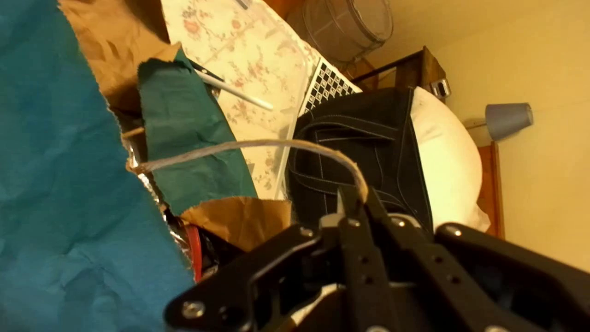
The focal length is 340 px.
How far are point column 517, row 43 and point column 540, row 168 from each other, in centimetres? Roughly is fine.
93
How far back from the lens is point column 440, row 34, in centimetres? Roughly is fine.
254
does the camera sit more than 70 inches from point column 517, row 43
yes
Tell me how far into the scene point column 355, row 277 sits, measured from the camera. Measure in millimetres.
90
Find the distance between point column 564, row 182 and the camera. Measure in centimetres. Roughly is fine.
172
